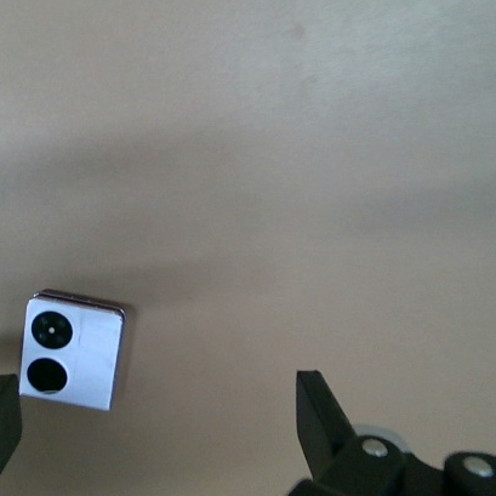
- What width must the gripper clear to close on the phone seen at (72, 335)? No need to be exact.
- 7 cm
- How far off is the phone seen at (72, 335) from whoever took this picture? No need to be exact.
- 35 cm
